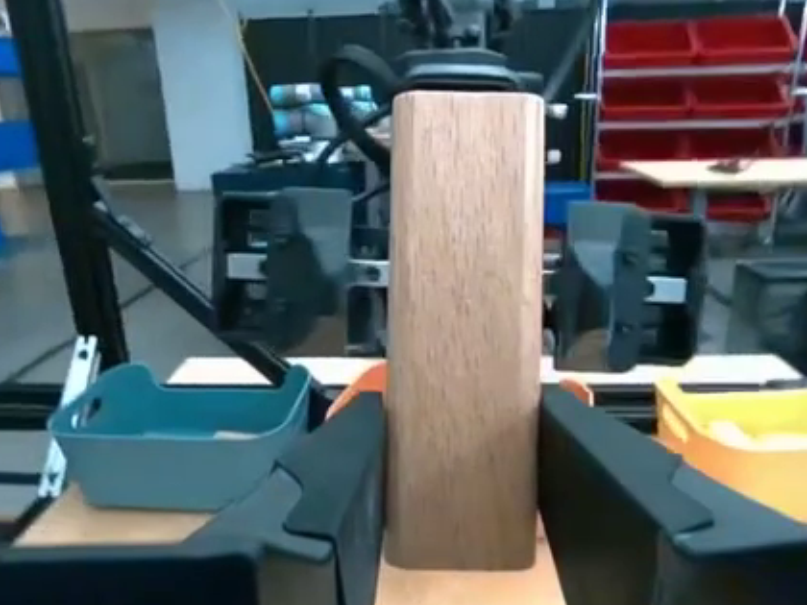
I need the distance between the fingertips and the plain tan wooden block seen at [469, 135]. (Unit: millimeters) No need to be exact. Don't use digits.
forty-seven millimetres
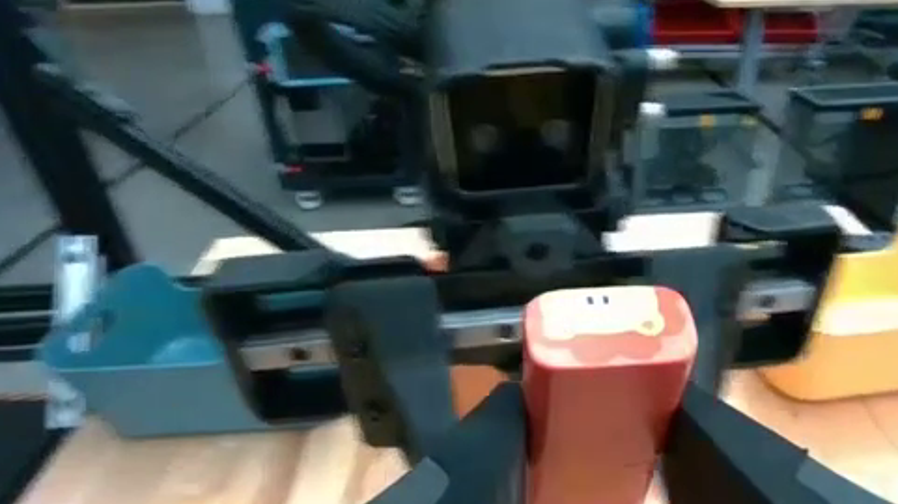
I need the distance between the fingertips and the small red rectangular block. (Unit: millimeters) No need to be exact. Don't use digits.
twenty-six millimetres
